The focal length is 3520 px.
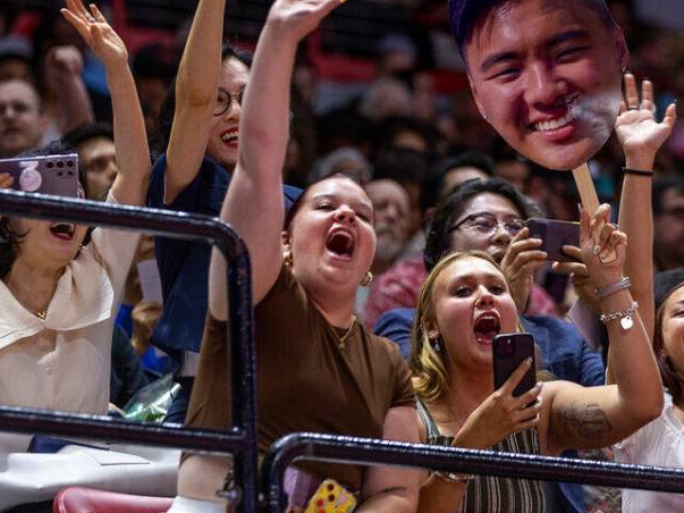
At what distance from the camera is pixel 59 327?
26.6 ft

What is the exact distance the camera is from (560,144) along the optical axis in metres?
7.48

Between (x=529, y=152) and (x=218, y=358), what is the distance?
1437 mm

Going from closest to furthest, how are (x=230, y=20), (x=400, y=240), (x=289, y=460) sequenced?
(x=289, y=460) → (x=400, y=240) → (x=230, y=20)

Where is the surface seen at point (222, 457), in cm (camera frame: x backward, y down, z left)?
(-629, 36, 21)

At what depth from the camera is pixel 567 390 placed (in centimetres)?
765

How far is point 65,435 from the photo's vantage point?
5.53 meters

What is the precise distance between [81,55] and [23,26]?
3461 millimetres

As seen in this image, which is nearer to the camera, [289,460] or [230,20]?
[289,460]

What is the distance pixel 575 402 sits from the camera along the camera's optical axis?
7574 millimetres

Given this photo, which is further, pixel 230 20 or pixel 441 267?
pixel 230 20

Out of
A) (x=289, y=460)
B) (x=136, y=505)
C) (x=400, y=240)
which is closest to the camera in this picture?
(x=289, y=460)

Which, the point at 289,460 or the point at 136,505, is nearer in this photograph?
the point at 289,460

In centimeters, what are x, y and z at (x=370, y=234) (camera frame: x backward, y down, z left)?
(-699, -4, -6)

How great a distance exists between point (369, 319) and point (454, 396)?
266 centimetres

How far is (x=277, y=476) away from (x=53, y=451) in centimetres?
252

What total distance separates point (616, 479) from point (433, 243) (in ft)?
11.5

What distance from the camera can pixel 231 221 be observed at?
20.6 ft

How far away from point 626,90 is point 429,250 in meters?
1.69

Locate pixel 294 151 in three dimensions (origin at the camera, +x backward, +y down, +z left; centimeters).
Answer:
(-1261, -38, 17)

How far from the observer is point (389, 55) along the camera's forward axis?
59.0 ft

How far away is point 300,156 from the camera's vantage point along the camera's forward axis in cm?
1295

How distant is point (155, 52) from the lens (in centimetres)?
1379
